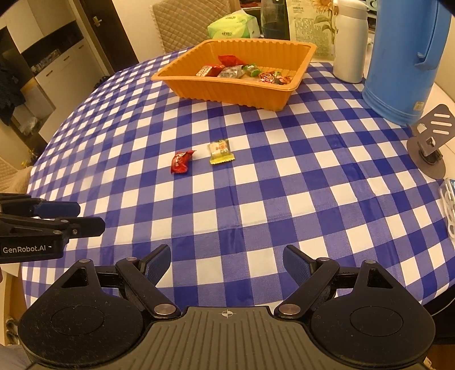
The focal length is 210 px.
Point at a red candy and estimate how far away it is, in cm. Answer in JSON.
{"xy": [181, 161], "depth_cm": 27.6}
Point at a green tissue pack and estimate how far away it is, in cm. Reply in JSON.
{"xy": [234, 25], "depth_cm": 46.1}
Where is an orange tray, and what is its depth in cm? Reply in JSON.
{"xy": [227, 95], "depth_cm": 32.6}
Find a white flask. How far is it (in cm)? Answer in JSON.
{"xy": [348, 42], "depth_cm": 26.7}
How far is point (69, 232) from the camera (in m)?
0.135
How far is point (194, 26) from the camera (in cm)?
87.6
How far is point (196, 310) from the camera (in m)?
0.058
